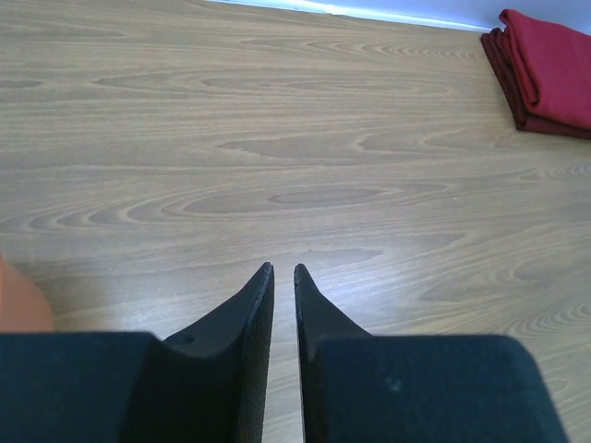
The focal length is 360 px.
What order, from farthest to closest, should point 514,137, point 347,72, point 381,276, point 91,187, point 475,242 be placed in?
point 514,137
point 347,72
point 475,242
point 381,276
point 91,187

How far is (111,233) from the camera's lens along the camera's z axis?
0.360 m

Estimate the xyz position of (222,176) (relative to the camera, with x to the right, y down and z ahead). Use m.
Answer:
(-0.087, -0.056, 0.415)

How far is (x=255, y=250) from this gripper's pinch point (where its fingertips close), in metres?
0.251

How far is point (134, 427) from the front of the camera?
0.036 meters

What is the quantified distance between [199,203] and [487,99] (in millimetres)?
510

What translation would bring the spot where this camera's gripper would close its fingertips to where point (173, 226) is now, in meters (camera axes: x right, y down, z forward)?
(-0.125, -0.018, 0.231)

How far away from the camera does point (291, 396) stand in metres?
0.357

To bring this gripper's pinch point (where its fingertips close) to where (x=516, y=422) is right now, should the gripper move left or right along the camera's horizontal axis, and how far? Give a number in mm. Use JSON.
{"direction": "right", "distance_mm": 24}

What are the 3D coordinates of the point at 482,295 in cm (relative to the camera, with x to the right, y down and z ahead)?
(23.8, 9.0, 46.4)

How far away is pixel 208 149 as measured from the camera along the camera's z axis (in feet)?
1.385

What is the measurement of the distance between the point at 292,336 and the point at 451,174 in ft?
1.078

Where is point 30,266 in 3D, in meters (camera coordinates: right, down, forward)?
(-0.246, 0.037, 0.330)

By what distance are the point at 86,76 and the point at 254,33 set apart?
0.744ft

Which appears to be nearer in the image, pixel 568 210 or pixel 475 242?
pixel 475 242

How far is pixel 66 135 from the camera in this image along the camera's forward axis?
1.246 ft

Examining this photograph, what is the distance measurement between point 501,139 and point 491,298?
27.0 cm

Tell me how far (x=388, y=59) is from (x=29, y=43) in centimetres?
47.7

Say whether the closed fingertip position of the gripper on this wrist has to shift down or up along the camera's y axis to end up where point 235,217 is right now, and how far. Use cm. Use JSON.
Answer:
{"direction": "up", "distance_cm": 2.8}

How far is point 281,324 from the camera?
14.88 inches

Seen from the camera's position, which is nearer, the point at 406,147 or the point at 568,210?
the point at 406,147

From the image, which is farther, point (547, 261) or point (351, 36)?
point (351, 36)

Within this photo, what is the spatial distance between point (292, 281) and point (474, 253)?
25.9cm

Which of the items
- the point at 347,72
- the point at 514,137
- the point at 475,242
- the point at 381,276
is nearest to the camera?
the point at 381,276

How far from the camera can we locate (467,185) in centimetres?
52.2

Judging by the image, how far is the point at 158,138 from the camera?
40.9 cm

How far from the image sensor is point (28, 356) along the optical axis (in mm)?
33
